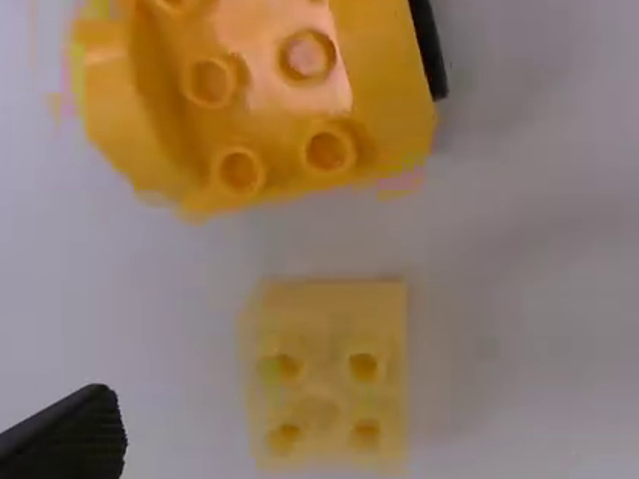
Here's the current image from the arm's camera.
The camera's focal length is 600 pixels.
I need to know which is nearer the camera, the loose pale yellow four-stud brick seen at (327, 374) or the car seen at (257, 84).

the car

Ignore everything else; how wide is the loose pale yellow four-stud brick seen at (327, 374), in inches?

1.3 inches

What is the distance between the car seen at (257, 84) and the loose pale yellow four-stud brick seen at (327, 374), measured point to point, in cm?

5.9 centimeters

